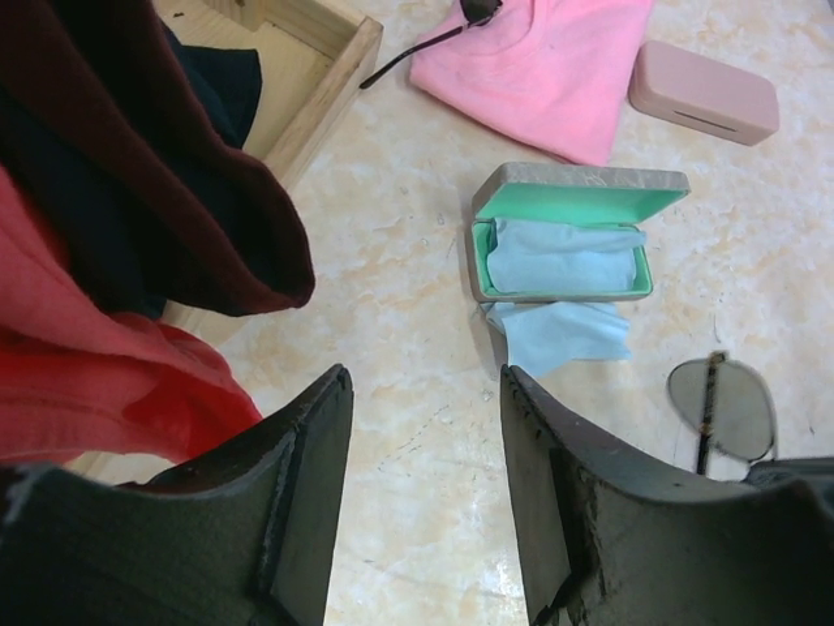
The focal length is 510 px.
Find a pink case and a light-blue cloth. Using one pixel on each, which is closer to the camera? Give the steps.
Pink case: at (691, 90), depth: about 50.0 cm
Light-blue cloth: at (563, 260), depth: about 43.1 cm
Compare the depths: 43.1 < 50.0
Closer to the camera: light-blue cloth
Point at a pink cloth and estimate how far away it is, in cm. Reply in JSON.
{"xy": [540, 74], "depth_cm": 46.0}
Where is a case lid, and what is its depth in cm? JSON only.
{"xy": [566, 194], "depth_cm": 37.7}
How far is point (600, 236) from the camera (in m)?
0.42
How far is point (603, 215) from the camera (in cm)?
42.4
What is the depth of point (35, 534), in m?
0.04
